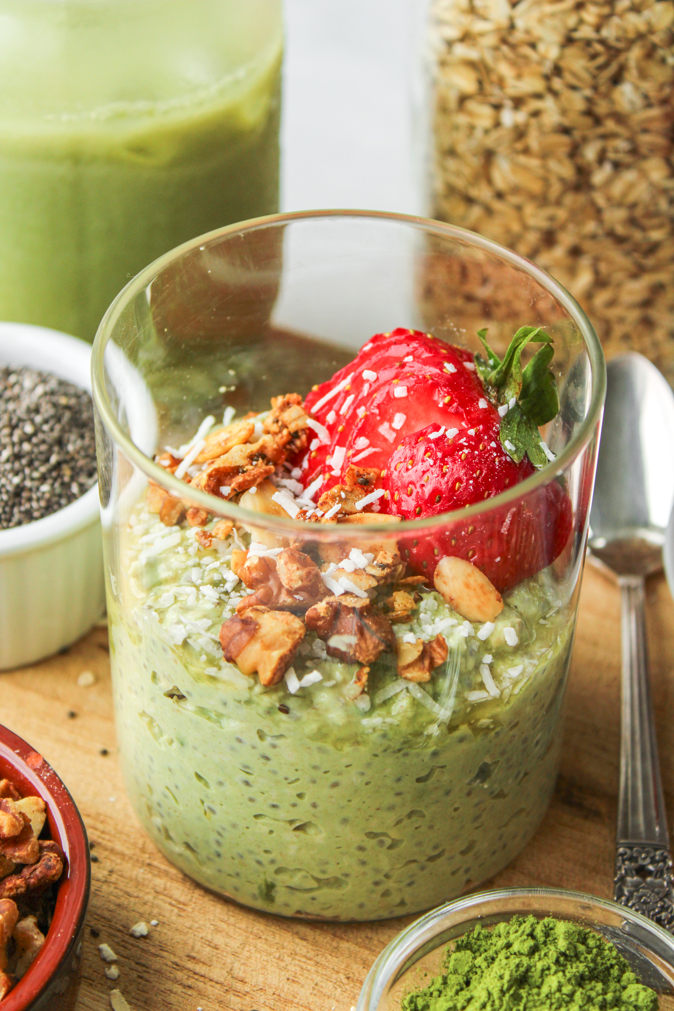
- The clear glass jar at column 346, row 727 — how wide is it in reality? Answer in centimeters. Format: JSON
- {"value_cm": 7.7}
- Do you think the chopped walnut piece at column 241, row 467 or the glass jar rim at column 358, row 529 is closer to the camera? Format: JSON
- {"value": "glass jar rim"}
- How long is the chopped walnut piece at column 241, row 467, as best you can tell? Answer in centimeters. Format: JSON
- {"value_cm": 1.8}
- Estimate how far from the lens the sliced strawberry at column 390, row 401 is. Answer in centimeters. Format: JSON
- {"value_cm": 28.8}
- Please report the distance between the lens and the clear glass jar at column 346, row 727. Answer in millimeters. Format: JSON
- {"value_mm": 261}
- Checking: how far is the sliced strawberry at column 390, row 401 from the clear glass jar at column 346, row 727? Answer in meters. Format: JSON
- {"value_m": 0.058}
